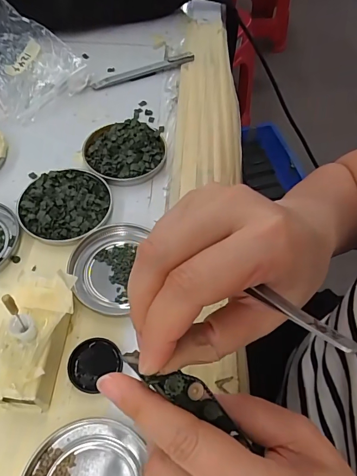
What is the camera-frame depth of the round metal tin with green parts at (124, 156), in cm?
36.3
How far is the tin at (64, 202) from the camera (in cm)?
32.6
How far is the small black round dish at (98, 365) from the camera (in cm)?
25.5
